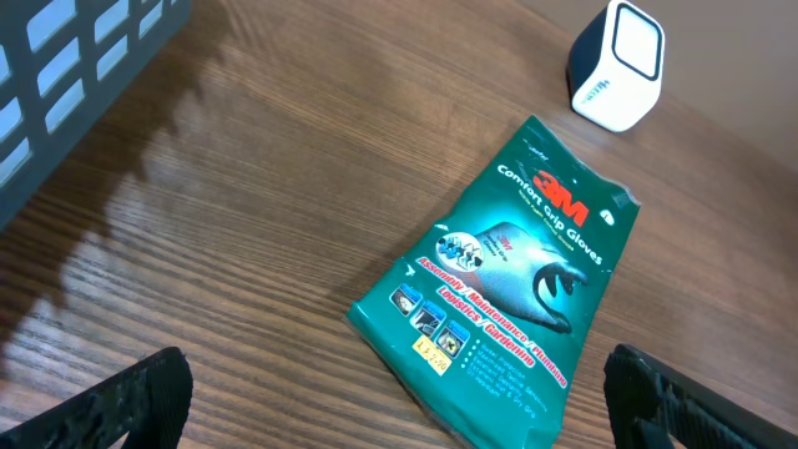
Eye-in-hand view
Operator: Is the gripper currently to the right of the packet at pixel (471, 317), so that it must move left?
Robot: Nope
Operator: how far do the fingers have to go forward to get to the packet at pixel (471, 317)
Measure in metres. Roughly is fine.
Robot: 0.12
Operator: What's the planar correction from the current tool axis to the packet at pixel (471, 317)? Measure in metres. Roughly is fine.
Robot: 0.04 right and 0.08 down
